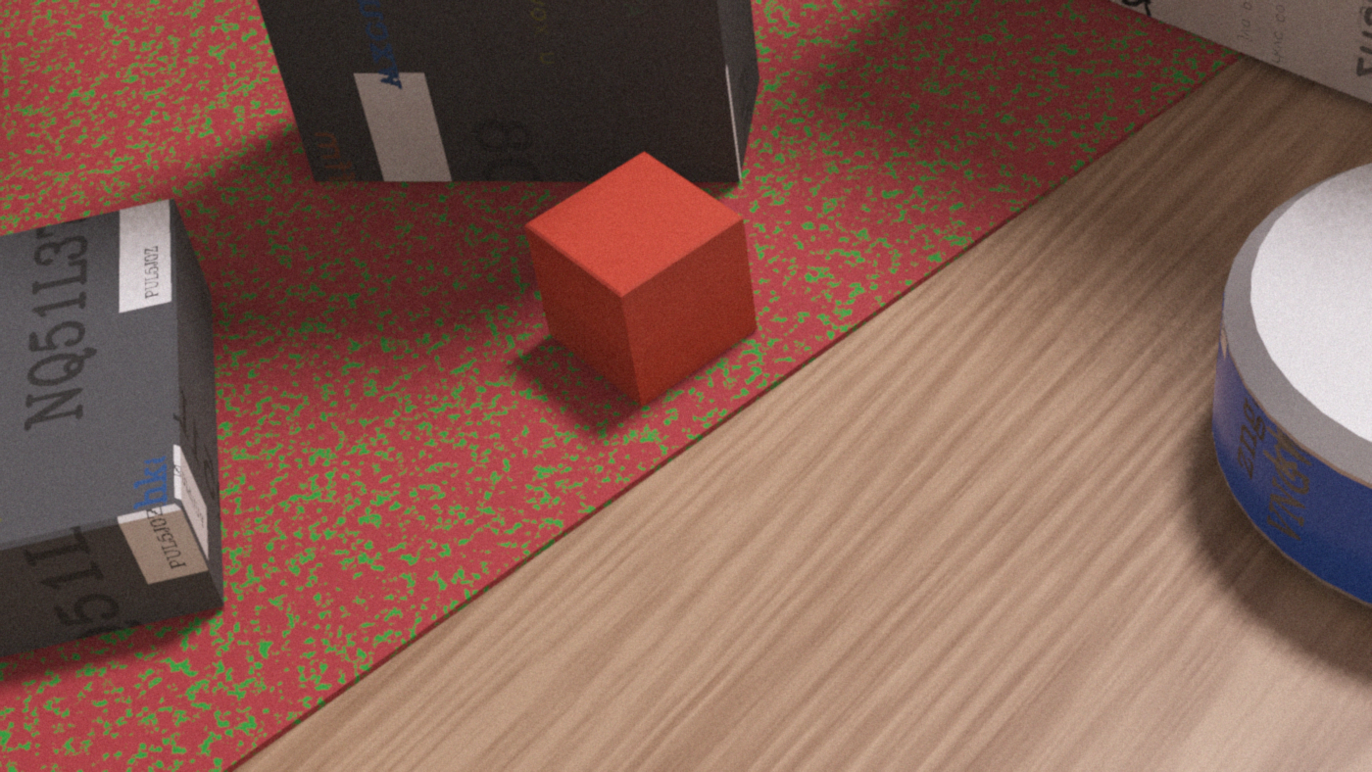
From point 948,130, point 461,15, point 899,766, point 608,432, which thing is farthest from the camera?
point 948,130

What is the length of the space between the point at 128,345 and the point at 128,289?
0.016 m

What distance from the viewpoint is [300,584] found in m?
0.347

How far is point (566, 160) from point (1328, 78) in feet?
0.514

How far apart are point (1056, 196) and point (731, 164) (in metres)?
0.066

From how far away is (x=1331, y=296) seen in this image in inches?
12.60

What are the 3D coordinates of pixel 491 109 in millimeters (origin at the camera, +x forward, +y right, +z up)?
(405, -39, 56)

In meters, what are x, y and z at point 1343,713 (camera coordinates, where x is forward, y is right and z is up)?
(0.306, 0.101, -0.050)

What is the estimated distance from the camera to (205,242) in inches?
16.44

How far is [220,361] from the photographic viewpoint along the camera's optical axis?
1.282 ft

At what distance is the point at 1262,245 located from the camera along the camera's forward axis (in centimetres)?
33.0

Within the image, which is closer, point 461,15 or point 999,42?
point 461,15

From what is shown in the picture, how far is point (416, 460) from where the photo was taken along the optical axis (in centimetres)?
36.5

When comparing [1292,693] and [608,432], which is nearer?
[1292,693]

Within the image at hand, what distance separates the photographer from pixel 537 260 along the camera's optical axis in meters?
0.369

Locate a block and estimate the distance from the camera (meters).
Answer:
[643,276], 0.351 meters

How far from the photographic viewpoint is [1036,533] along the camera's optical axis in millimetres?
338

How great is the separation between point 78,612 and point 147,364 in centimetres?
4.5
